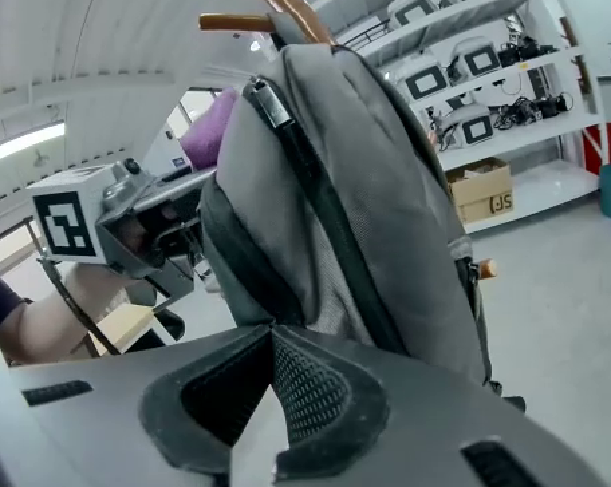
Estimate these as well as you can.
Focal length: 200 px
the depth at point column 106, row 179? Roughly is fine.
=> 12cm
I need the depth offset of point column 115, row 129 relative to point column 445, row 162, please. Roughly is fine.
=> 84cm
distance from point column 166, row 165 to point column 204, row 121? Roughly is fine.
=> 470cm
